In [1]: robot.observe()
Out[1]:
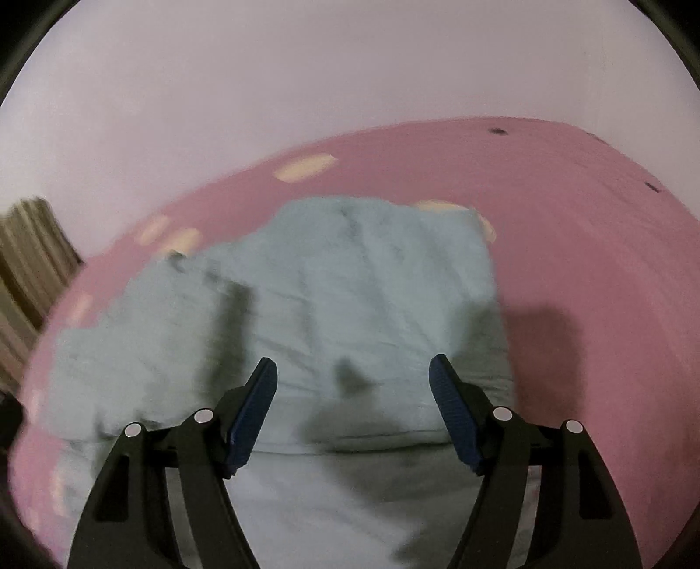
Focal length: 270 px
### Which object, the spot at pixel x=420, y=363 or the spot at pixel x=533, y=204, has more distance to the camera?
The spot at pixel x=533, y=204.

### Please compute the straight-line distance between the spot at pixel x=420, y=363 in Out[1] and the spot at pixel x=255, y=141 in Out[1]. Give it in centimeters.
Roughly 64 cm.

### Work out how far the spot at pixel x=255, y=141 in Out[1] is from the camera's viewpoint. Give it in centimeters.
Roughly 56 cm.

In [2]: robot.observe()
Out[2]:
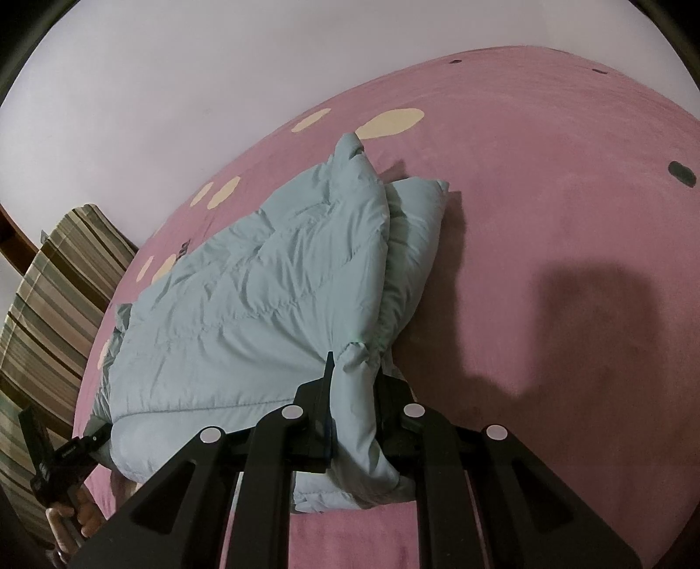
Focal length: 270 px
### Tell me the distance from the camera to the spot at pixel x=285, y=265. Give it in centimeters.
Roughly 17 cm.

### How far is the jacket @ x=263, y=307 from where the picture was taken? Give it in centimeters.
Roughly 17 cm.

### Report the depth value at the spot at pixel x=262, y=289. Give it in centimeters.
Roughly 17 cm.

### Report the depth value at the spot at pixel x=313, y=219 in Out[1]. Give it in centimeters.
Roughly 27 cm.

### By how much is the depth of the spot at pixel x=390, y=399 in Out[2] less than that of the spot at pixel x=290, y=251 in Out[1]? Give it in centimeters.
18 cm.

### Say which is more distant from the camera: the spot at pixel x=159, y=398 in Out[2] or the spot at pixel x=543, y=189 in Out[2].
The spot at pixel x=159, y=398 in Out[2].

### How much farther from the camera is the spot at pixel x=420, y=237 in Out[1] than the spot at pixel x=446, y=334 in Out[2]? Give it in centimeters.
7 cm.

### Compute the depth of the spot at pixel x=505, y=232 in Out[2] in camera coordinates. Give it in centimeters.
Roughly 14 cm.

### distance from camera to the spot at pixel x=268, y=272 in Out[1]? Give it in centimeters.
Roughly 26 cm.

